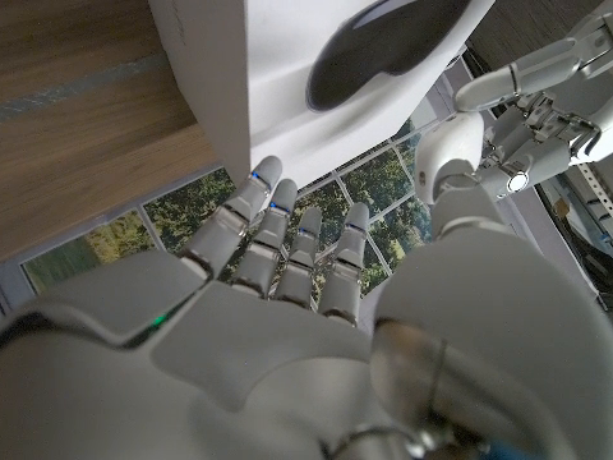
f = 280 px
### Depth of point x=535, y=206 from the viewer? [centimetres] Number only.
86.8

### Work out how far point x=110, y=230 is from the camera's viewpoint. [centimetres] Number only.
53.0

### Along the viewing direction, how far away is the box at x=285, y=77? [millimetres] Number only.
180

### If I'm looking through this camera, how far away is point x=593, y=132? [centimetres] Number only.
18.5

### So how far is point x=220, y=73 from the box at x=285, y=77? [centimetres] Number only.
5.1

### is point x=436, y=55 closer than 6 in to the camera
no

